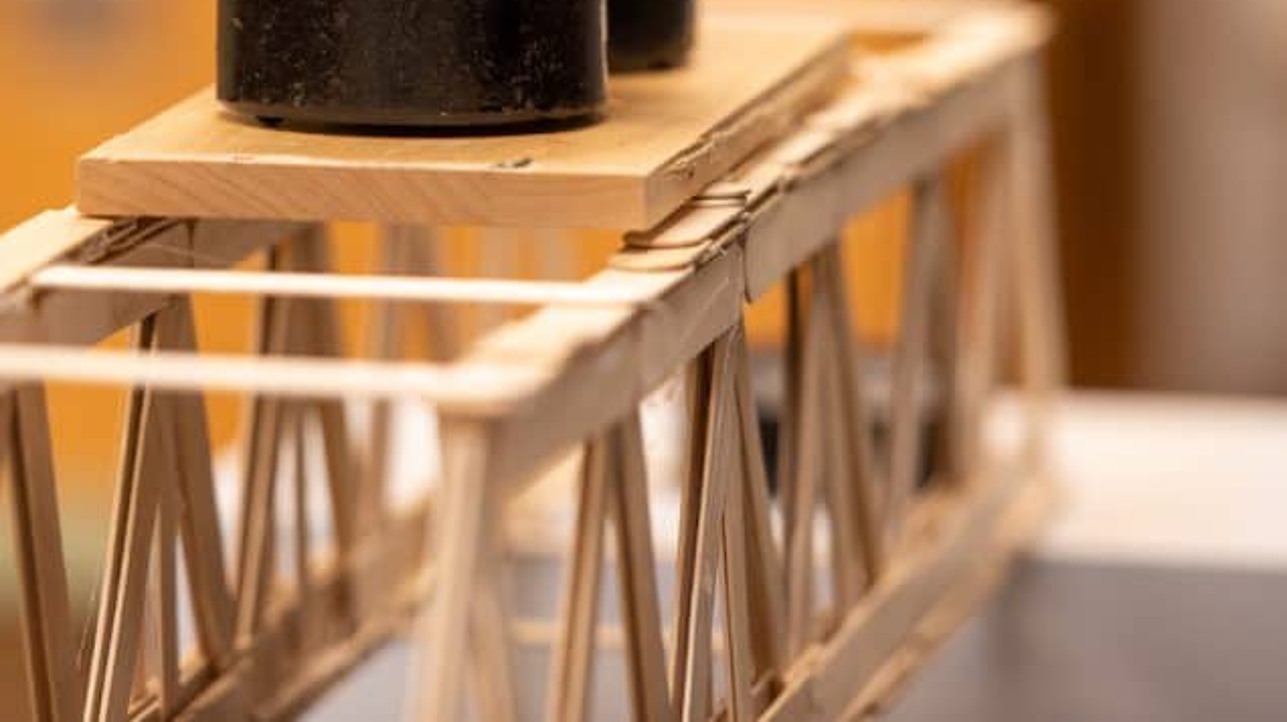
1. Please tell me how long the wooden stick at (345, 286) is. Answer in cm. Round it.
11
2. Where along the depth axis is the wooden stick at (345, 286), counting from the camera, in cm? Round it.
90
